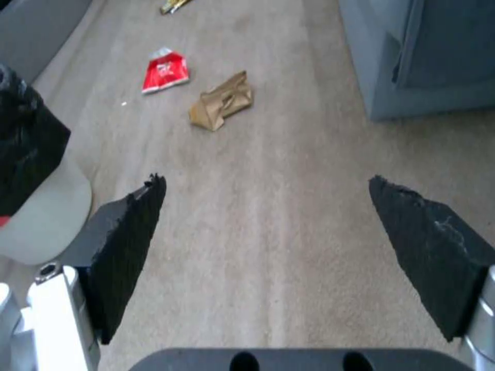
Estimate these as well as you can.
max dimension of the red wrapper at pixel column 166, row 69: 5.8 inches
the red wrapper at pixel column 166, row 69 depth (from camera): 31.8 inches
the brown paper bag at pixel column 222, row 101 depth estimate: 26.7 inches
